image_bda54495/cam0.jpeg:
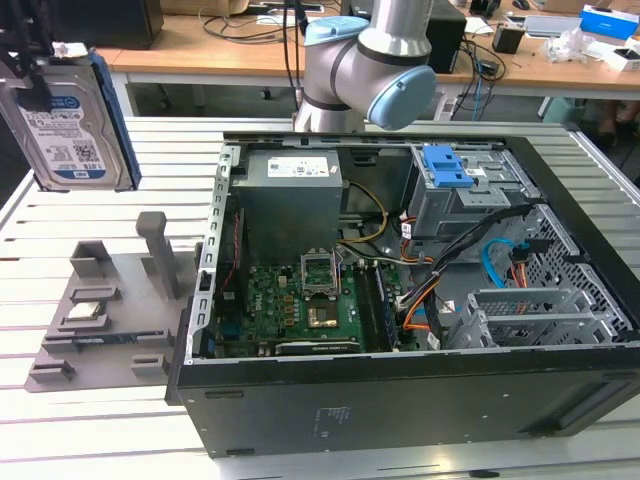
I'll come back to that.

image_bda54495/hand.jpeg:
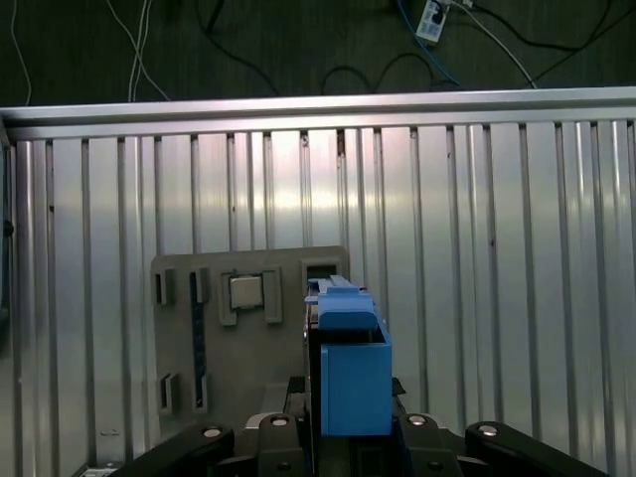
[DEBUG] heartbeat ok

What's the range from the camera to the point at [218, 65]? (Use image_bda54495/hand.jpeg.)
49.8 in
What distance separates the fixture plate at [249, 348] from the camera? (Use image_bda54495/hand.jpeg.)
16.3 in
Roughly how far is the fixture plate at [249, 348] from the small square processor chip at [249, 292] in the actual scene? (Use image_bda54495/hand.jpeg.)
2.4 in
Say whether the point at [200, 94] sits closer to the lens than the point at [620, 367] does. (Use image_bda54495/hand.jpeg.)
nope
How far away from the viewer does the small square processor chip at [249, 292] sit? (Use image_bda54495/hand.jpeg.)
16.1 in
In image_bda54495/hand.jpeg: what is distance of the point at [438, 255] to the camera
16.8 in
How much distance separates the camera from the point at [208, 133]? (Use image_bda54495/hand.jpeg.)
17.0 in
